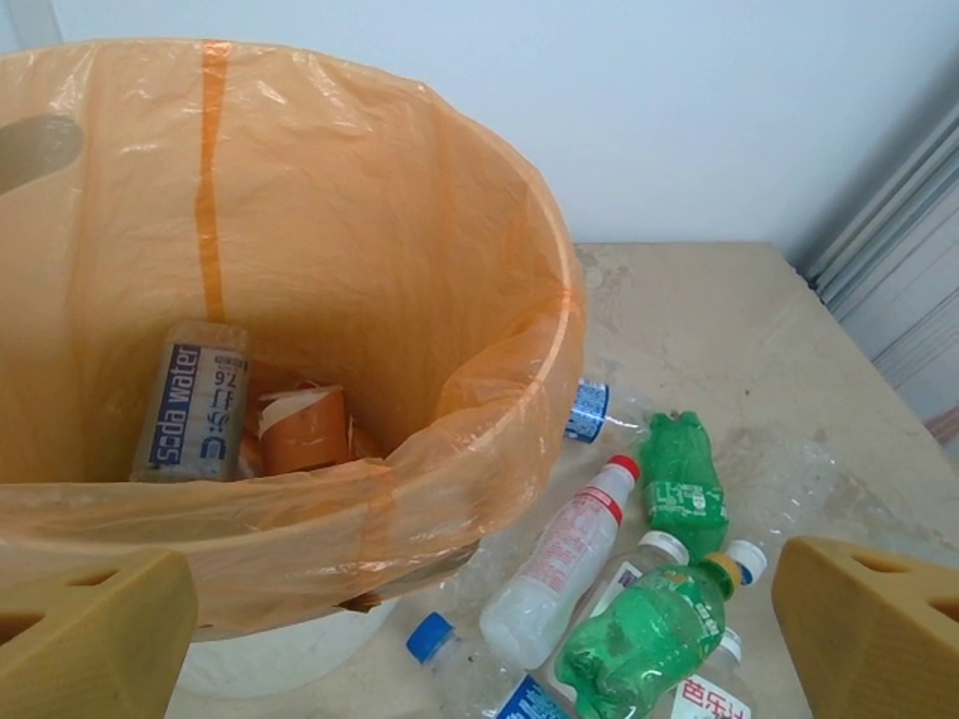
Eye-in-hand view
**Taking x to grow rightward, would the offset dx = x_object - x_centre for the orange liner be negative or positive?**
negative

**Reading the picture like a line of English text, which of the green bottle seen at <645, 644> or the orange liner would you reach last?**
the green bottle

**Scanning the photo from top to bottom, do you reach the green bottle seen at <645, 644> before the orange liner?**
no

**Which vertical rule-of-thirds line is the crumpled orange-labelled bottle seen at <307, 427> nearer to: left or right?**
left

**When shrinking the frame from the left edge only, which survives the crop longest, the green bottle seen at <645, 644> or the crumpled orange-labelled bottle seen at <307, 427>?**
the green bottle

